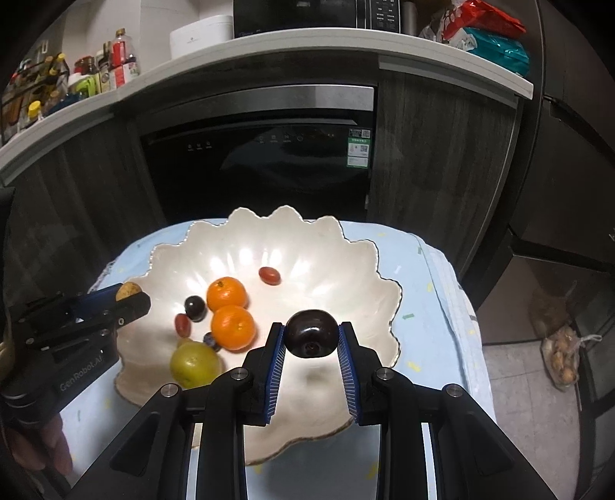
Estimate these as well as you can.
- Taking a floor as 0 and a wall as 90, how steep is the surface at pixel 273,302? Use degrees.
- 2°
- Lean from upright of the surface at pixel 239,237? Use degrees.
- 44°
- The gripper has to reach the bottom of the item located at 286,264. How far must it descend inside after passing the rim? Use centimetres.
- 6 cm
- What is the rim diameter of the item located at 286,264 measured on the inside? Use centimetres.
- 26 cm
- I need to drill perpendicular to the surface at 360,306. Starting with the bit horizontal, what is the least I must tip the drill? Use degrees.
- 38°
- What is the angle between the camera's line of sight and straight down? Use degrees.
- 48°
